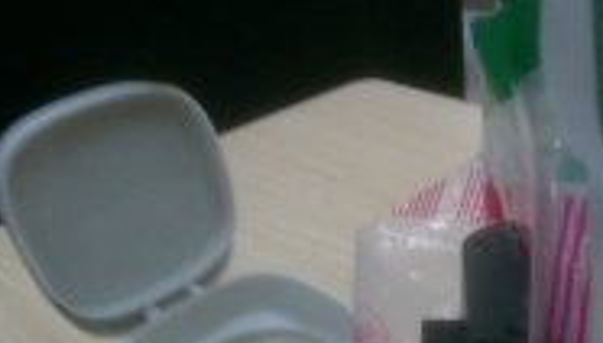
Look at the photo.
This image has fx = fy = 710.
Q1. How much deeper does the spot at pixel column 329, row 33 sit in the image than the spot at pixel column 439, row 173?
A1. 86.6 cm

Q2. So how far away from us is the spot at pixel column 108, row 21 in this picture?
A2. 117.5 cm

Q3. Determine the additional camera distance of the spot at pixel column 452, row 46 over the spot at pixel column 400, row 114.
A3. 86.3 cm

